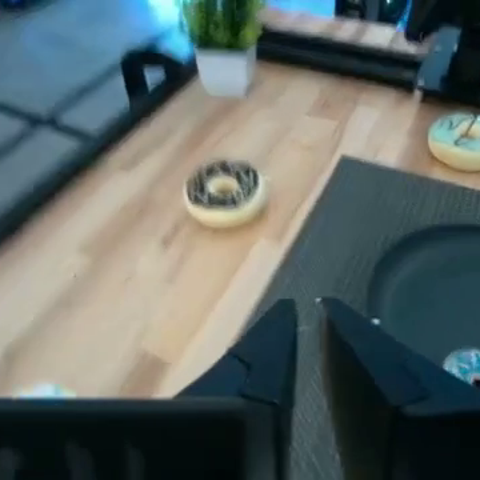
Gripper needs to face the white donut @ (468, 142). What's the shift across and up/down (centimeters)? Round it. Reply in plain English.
Adjust 21 cm to the right and 0 cm up.
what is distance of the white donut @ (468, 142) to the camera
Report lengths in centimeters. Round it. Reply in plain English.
Roughly 47 cm.
